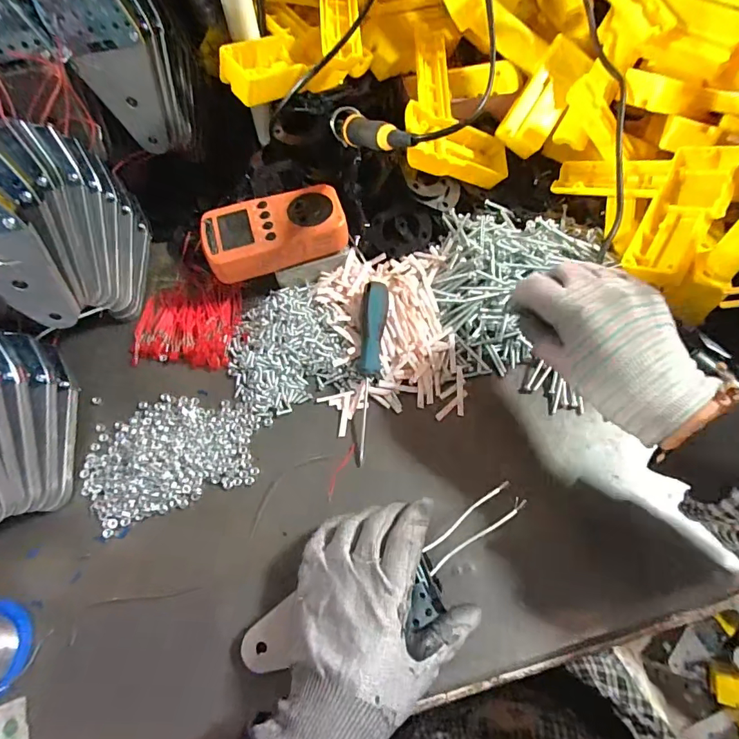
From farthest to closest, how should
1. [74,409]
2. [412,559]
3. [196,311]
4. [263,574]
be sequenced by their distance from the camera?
1. [196,311]
2. [74,409]
3. [263,574]
4. [412,559]

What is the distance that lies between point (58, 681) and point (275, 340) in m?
0.295

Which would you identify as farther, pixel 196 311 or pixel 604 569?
pixel 196 311

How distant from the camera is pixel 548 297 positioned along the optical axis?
299mm

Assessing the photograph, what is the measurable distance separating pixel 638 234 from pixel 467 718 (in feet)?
1.490

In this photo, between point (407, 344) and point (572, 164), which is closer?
point (407, 344)

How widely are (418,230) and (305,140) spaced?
0.491 ft

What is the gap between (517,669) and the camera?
317 millimetres

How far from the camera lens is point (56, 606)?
34.1 cm

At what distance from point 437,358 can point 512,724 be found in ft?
1.057

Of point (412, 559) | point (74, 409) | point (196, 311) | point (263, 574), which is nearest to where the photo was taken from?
point (412, 559)

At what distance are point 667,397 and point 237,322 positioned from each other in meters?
0.353

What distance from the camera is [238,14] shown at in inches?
15.58

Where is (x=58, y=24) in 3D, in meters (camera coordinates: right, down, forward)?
(-0.243, -0.270, 0.362)

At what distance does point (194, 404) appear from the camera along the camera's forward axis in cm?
40.8

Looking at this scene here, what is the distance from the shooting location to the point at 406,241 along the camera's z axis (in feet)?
1.492

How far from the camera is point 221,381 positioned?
422mm

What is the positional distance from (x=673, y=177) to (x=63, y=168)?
50.4cm

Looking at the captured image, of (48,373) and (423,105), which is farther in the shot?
(423,105)

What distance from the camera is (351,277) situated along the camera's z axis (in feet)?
1.429

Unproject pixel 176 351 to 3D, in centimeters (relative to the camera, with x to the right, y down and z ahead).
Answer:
(-17.9, -1.6, 42.9)

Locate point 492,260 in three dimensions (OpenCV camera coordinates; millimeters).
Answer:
(109, -97, 410)

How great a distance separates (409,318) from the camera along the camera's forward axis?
412 mm
